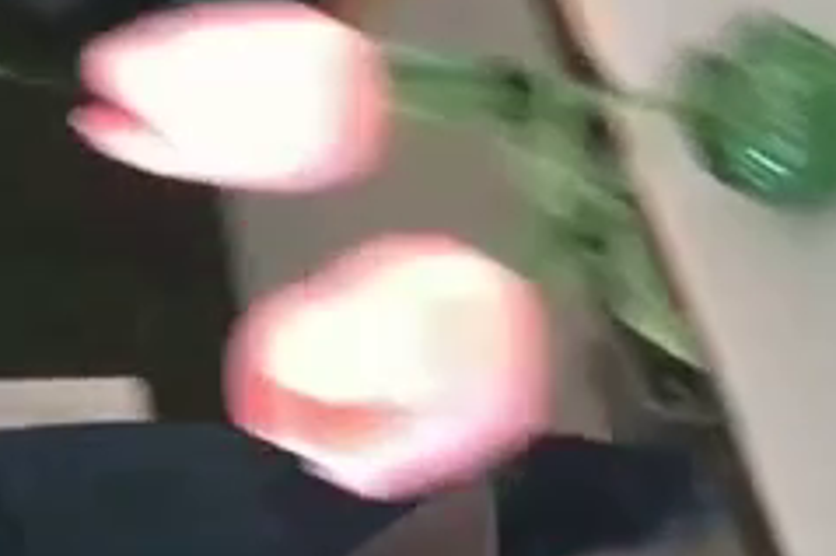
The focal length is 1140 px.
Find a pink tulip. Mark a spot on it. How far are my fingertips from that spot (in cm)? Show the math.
Where the fingertips would meet: pixel (698, 527), depth ≈ 10.9 cm
Pink tulip: pixel (239, 85), depth ≈ 19.0 cm
Ahead = object depth - fingertip depth = 19.0 - 10.9 = 8.1 cm
Right of the fingertips ≈ -6.9 cm
Down from the fingertips ≈ -6.0 cm
Total distance = √(ahead² + right² + down²) = √(8.1² + (-6.9)² + (-6.0)²) = 12.2 cm
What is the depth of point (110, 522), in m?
0.808
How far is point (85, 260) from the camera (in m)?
2.325
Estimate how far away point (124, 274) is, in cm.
237.4
